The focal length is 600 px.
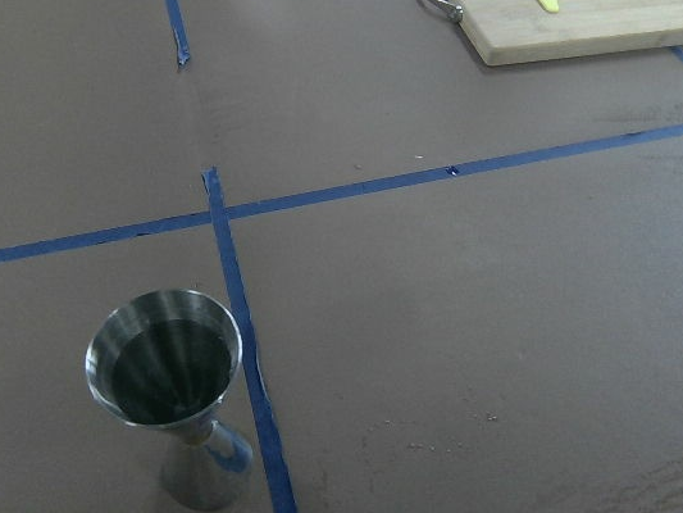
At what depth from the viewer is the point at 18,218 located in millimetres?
358

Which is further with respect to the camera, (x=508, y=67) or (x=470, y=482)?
(x=508, y=67)

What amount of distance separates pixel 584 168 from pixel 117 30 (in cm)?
37.3

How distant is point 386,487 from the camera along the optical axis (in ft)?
0.912

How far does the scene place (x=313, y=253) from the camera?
1.165ft

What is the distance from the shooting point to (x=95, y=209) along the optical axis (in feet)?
1.199

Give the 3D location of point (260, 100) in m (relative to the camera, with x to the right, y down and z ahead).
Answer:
(-0.059, -0.114, 0.434)

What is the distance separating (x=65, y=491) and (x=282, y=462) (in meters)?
0.098

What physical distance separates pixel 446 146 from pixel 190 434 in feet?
0.917

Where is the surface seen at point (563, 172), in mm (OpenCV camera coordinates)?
(151, -57, 407)

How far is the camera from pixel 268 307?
331 mm

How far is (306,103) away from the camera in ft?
1.426

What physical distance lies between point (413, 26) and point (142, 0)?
9.04 inches

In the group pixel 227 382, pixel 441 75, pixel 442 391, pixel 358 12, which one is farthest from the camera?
pixel 358 12

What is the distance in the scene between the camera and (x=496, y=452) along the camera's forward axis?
0.291 m

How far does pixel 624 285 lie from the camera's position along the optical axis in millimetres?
354

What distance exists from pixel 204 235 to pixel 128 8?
0.255m

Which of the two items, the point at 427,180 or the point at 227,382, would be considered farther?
the point at 427,180

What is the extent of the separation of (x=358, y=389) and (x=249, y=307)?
76 mm

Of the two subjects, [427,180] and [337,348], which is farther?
[427,180]

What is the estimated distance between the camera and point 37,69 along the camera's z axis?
1.444ft

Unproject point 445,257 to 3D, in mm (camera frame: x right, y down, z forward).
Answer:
(62, 0, 359)

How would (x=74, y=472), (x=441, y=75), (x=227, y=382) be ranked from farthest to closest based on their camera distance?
(x=441, y=75) > (x=74, y=472) > (x=227, y=382)
